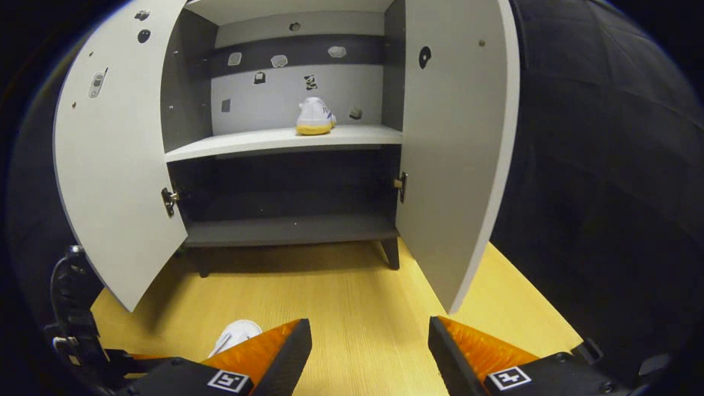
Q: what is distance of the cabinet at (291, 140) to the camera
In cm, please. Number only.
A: 38.1
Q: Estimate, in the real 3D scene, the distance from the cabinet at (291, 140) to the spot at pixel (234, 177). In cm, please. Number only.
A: 43.0
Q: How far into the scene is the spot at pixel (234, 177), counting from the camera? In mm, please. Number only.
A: 708
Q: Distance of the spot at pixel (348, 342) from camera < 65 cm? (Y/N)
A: Y
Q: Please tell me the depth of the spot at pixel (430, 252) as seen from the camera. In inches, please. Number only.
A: 12.6
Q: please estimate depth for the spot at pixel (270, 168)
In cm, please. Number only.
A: 72.2
